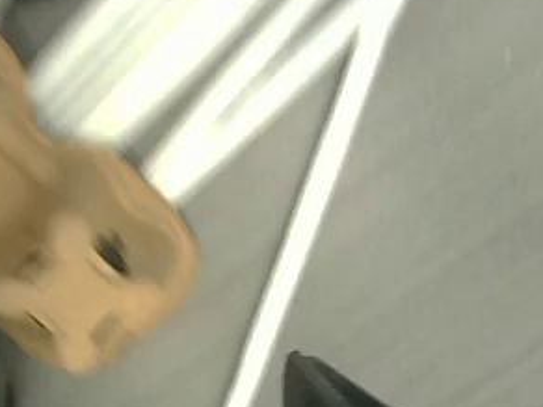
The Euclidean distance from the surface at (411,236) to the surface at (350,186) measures 0.04 m.
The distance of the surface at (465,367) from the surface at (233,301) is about 0.13 m.
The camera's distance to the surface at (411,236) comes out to 0.37 m.
